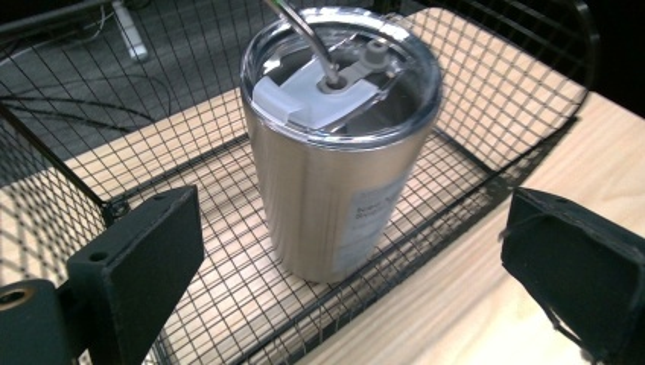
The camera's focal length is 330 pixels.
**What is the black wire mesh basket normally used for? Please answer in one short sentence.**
It is normally used for holding and storing items.

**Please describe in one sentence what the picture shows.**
A stainless steel tumbler with a clear lid and a metal straw stands in a black wire basket on a light wooden surface, with two black gripper fingers at the sides.

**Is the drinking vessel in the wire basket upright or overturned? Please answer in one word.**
Upright

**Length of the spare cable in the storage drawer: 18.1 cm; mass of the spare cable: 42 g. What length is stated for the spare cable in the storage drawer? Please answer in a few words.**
18.1 cm

**does the camera sit more than 11 centimetres from the spot at pixel <470, 259>
True or false?**
True

